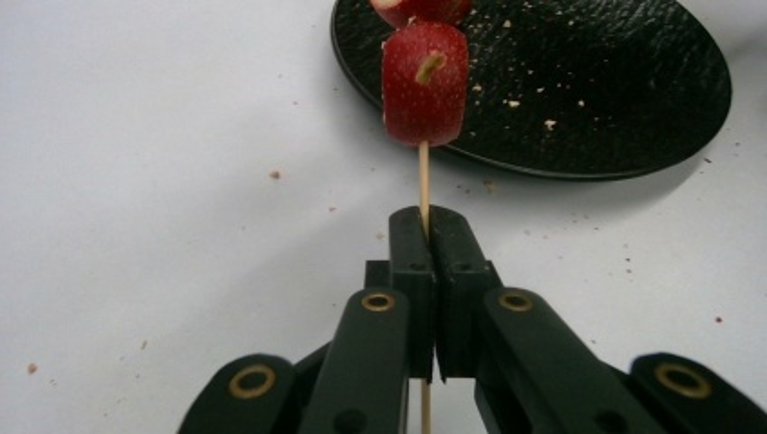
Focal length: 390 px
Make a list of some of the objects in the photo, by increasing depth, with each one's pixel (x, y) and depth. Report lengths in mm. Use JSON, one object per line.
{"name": "red apple piece", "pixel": [424, 64], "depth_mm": 109}
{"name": "black plate", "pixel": [563, 89], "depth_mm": 205}

